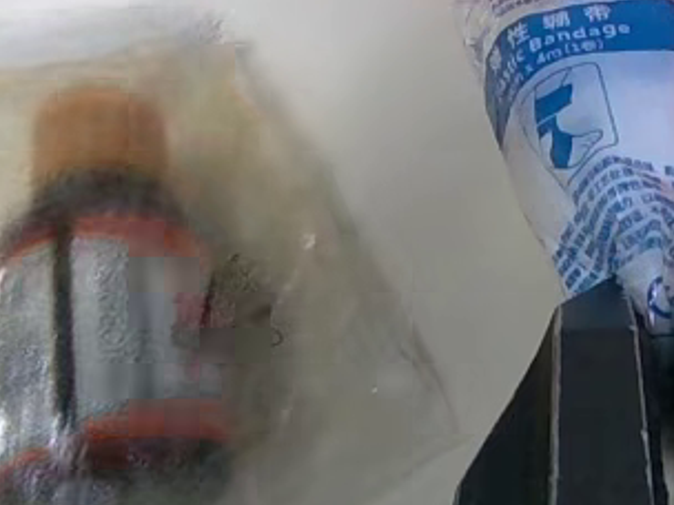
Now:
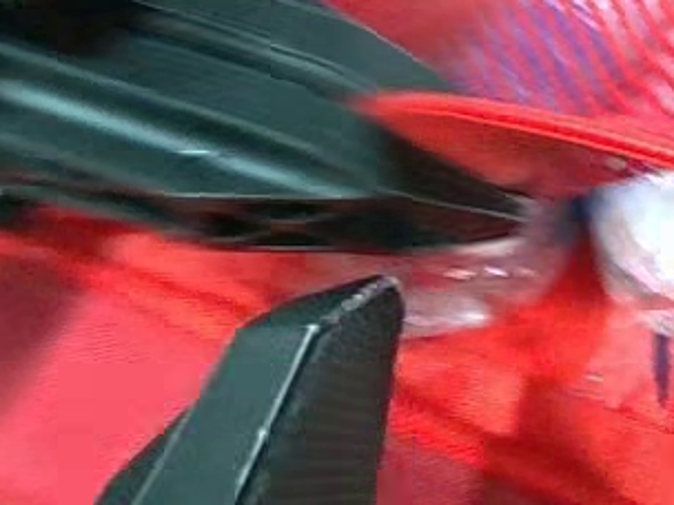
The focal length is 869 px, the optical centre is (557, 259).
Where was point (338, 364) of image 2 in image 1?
on the gripper
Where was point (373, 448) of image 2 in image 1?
on the gripper
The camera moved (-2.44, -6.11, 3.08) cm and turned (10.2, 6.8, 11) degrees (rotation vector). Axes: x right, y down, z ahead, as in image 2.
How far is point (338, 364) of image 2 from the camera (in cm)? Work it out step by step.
Match in image 1: it moves with the camera, so can't triangulate
Depth by eye ≈ 7.7 cm
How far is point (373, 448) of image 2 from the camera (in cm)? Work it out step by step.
Match in image 1: it moves with the camera, so can't triangulate
Depth by eye ≈ 8.6 cm
